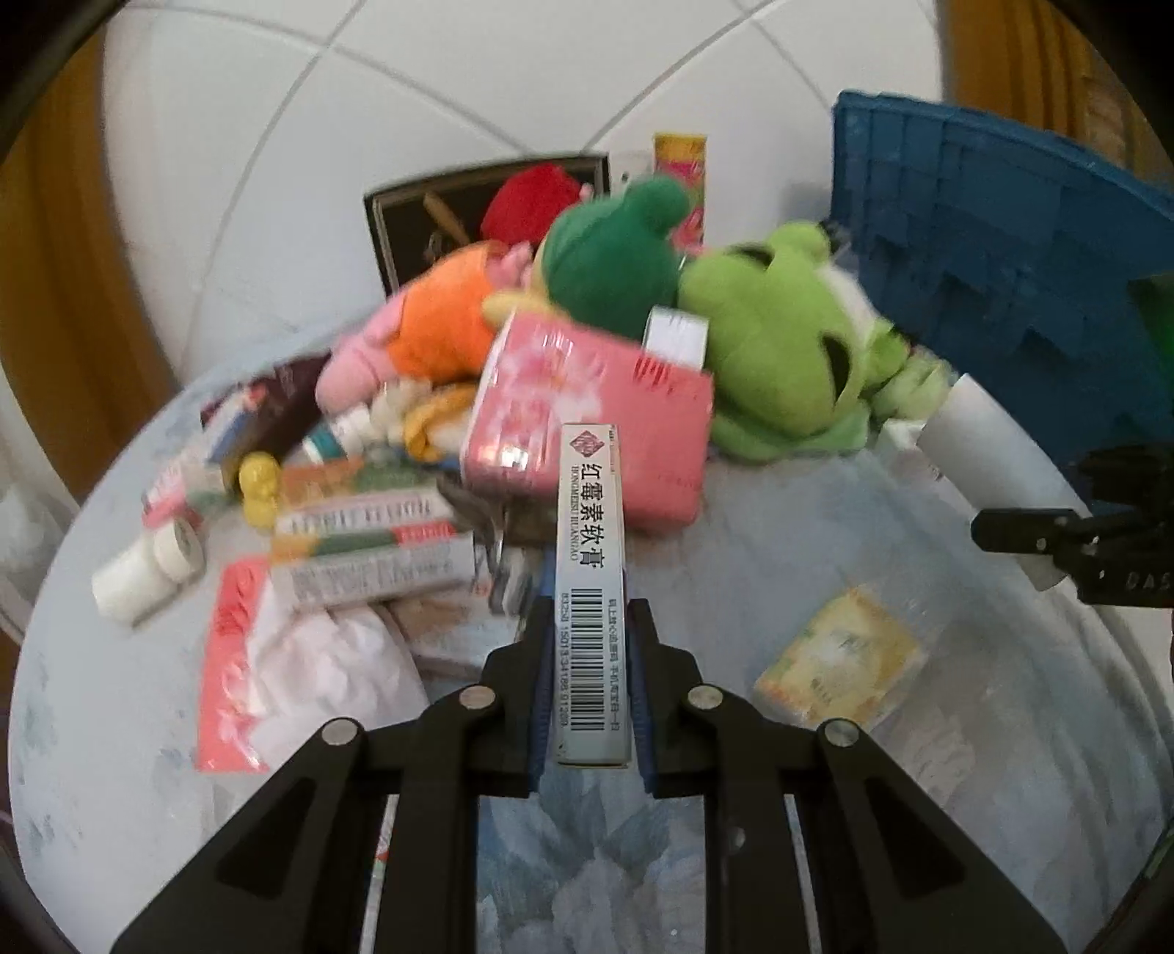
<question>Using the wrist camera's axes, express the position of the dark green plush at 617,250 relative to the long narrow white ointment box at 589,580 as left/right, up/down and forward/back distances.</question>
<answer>right by 1.8 cm; up by 16.4 cm; forward by 12.0 cm</answer>
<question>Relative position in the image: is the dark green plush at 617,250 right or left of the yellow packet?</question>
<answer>left</answer>
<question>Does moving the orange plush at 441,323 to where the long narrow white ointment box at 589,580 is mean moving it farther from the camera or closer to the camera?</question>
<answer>closer</answer>
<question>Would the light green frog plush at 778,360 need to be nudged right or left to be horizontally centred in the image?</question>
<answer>left</answer>
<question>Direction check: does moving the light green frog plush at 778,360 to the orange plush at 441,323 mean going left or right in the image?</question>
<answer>left</answer>
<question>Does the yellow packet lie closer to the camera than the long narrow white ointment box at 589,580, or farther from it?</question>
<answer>farther</answer>
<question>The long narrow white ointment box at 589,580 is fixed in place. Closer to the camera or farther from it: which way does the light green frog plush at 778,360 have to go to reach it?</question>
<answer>closer</answer>
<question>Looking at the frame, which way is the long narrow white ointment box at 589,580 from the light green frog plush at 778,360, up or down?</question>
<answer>down</answer>
